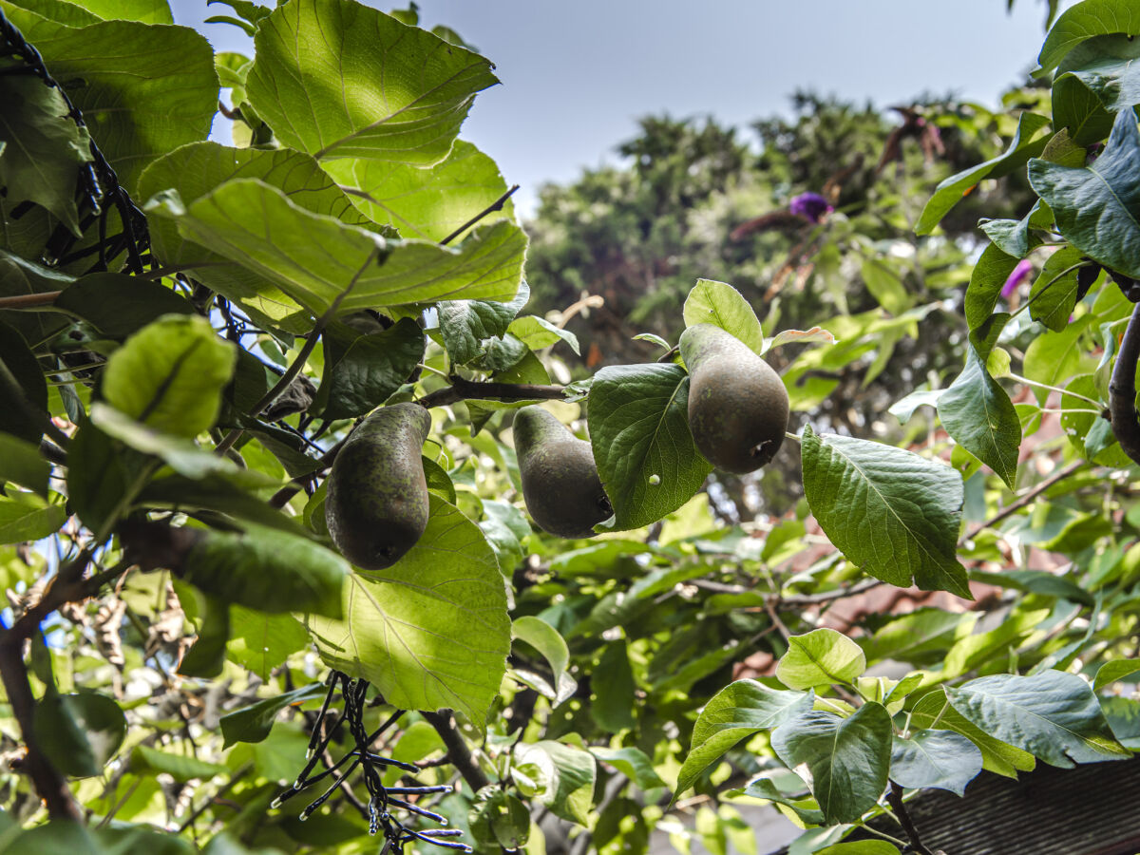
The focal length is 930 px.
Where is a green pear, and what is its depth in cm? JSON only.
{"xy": [380, 486], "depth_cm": 47.4}
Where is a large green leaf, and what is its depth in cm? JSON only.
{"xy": [344, 251], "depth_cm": 44.1}
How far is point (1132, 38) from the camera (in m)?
0.673
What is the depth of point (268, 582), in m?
0.358
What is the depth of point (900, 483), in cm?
56.3
